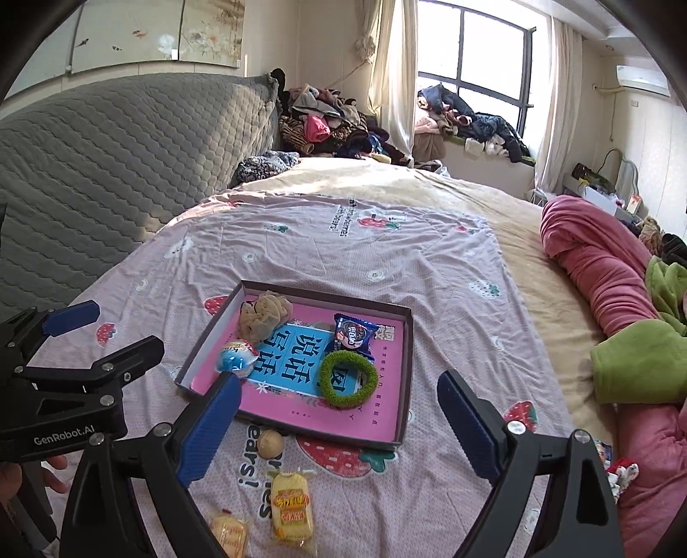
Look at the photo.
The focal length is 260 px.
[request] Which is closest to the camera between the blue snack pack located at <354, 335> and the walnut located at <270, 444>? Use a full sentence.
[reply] Of the two, the blue snack pack located at <354, 335> and the walnut located at <270, 444>, the one nearest the camera is the walnut.
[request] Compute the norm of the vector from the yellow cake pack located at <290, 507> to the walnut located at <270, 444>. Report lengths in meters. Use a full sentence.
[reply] Between the yellow cake pack located at <290, 507> and the walnut located at <270, 444>, the distance is 0.079 meters.
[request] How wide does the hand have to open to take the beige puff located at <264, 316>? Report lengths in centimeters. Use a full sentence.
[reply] In reality, the beige puff located at <264, 316> is 9.6 centimeters wide.
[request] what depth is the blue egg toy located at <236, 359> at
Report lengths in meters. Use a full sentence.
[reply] Seen from the camera, the blue egg toy located at <236, 359> lies at a depth of 0.307 meters.
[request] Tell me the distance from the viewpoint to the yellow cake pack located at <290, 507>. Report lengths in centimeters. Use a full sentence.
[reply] The z-distance from the camera to the yellow cake pack located at <290, 507> is 19.8 centimeters.
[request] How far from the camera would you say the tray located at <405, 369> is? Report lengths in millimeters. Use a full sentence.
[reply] The z-distance from the camera to the tray located at <405, 369> is 354 millimeters.
